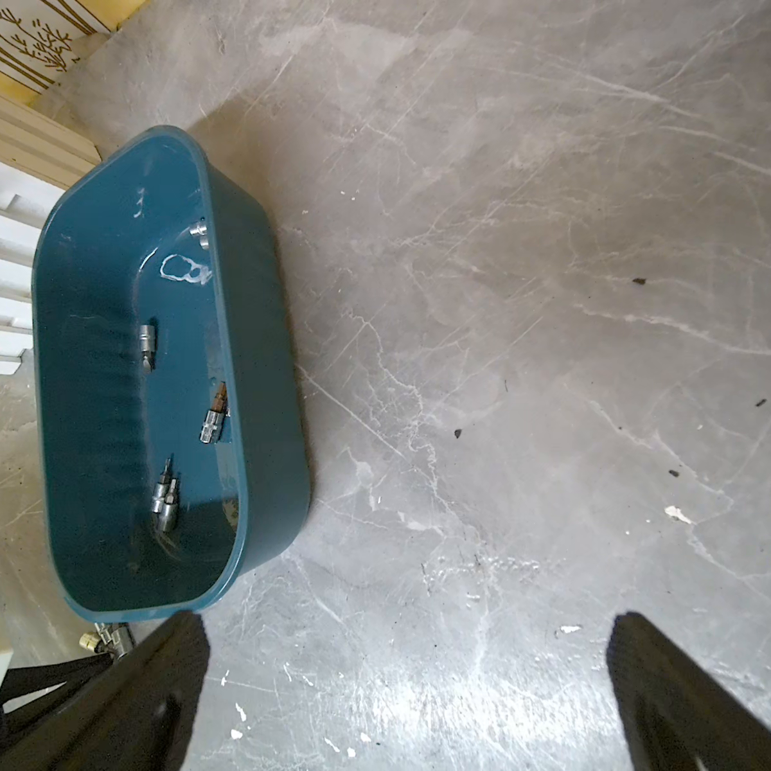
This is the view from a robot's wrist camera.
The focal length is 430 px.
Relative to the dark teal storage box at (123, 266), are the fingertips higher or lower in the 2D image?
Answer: In the 2D image, the fingertips appear lower than the dark teal storage box at (123, 266).
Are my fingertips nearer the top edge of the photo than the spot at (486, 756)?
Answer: Yes.
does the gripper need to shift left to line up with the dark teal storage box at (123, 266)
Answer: yes
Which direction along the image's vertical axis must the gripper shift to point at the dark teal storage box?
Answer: Go up.
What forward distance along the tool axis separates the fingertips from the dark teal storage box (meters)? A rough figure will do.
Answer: Around 0.26 metres to go.
